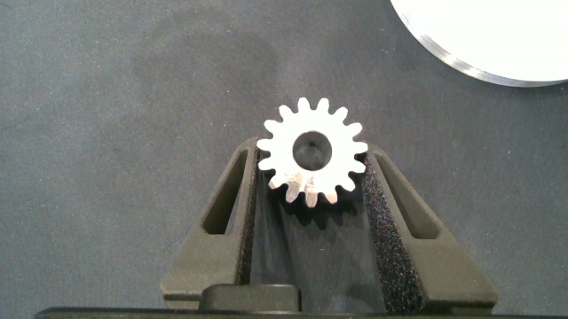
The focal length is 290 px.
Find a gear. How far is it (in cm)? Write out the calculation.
Pixel: (312, 131)
Edge pixels: (282, 122), (350, 190)
Size in the image = sqrt((350 - 282)^2 + (190 - 122)^2) = 96 px
True size: about 3.7 cm
Distance from the camera = focal length * true size / size in the image = 290 * 3.7 / 96 = 11.2 cm
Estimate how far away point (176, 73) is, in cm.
13.7
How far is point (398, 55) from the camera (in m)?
0.14
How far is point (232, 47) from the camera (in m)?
0.14
